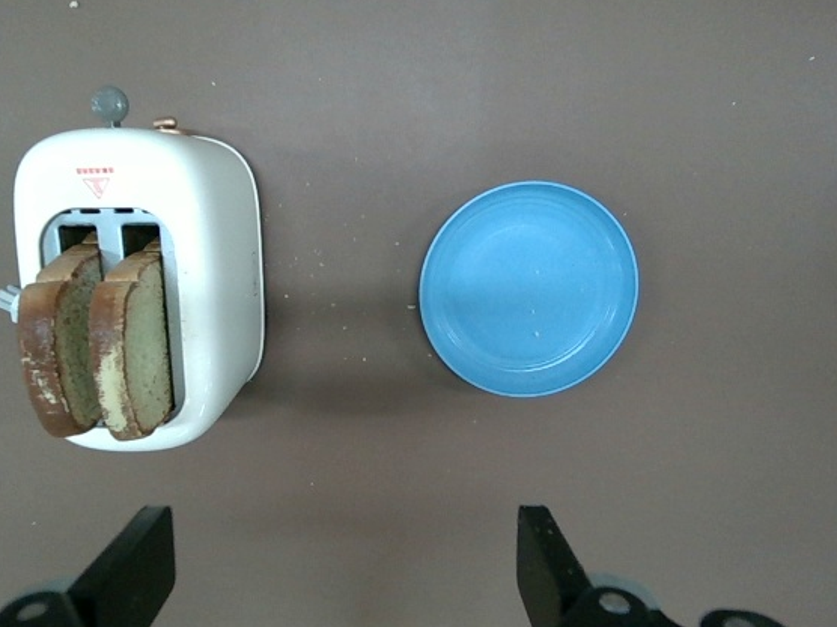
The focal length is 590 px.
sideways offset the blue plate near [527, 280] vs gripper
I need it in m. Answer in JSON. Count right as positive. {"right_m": 0.143}
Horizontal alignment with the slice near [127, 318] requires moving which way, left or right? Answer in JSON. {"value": "left"}
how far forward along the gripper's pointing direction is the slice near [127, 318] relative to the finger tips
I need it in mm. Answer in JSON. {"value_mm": 167}
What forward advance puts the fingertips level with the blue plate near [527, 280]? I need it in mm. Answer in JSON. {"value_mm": 383}
